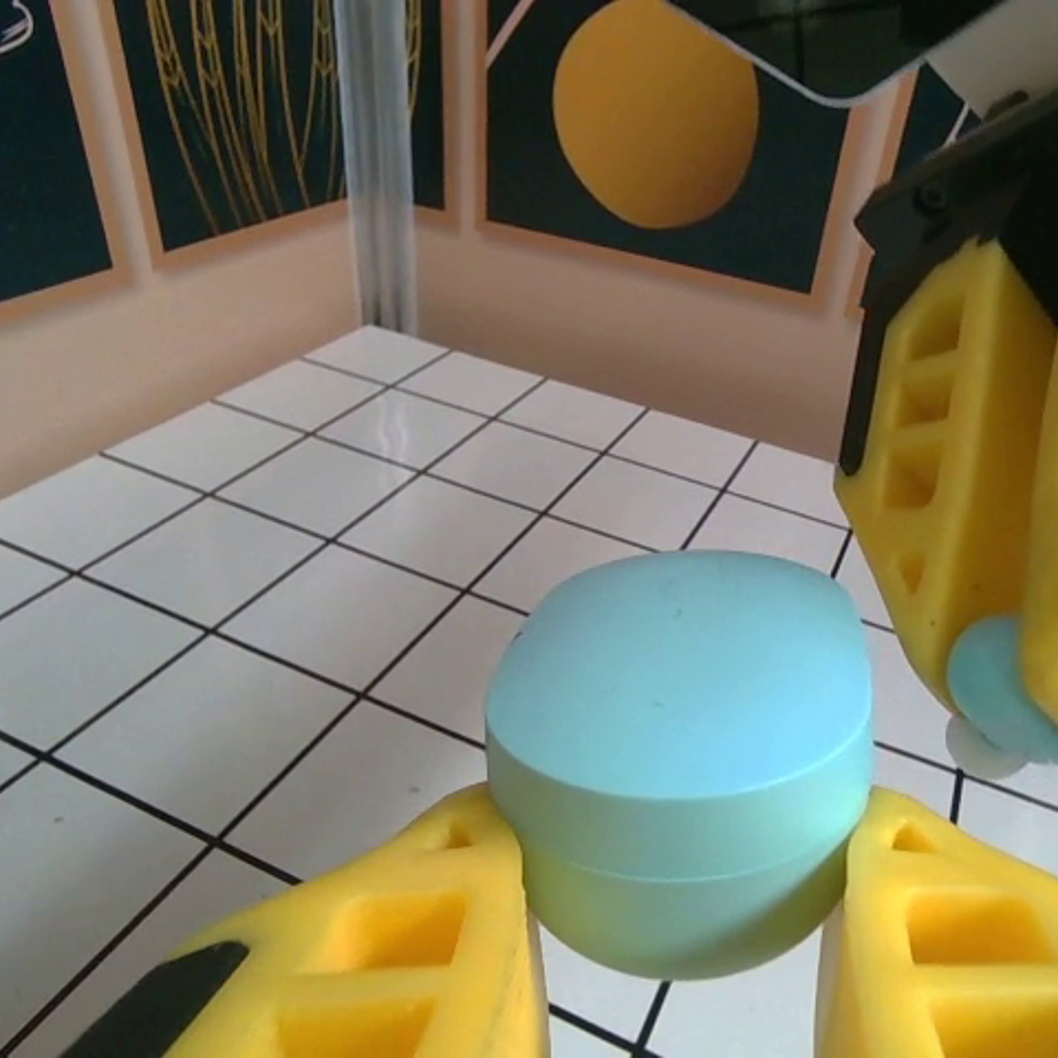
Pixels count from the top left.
what's the real distance the teal charging case near (684, 761) to the teal earbud near (992, 686)
In cm, please. No need to be exact. 5cm
Is the teal earbud or is the teal charging case the farther one from the camera? the teal earbud
Width of the teal charging case please. In cm, please. No need to be exact. 4cm
